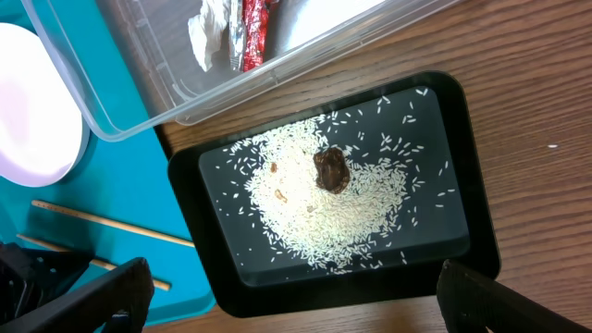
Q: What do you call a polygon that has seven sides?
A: a heptagon
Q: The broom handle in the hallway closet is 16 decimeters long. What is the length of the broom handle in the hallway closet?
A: The broom handle is 16 decimeters long.
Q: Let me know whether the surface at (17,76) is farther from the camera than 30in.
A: no
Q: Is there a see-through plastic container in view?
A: yes
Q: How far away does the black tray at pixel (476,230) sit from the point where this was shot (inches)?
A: 10.7
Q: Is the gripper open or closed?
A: open
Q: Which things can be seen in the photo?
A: black tray, rice-like grains, dark brown lump, clear plastic container, wrapped items, pale round dish, wooden sticks, blue surface
